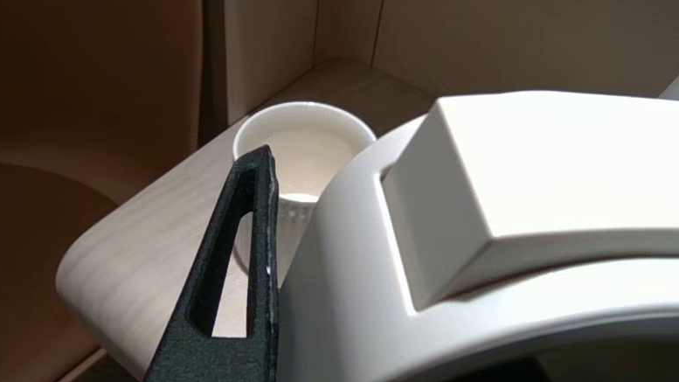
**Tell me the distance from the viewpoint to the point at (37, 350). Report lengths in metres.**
Roughly 0.645 m

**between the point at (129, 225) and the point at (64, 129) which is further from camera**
The point at (64, 129)

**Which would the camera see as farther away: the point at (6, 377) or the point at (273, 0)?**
The point at (6, 377)

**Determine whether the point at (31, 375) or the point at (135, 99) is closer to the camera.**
The point at (31, 375)

